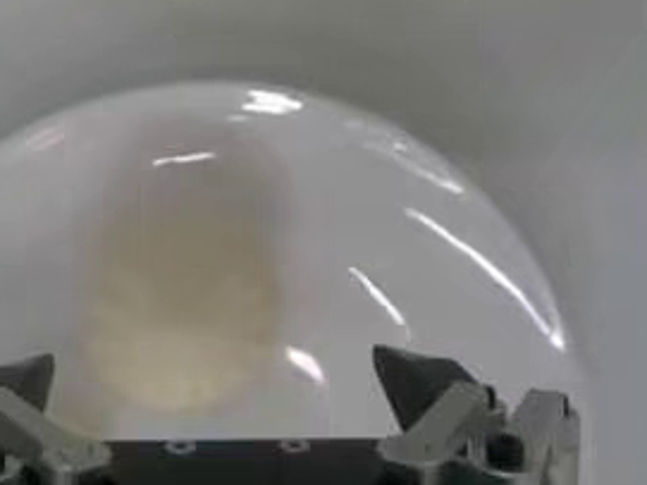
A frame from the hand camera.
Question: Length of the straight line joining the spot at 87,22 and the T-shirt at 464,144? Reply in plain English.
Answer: I'd need a view that shows the T-shirt, and this one doesn't.

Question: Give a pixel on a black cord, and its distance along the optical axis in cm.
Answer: The camera can't see the black cord from here.

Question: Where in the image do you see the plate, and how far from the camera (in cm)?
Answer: 445,280, 34.4 cm

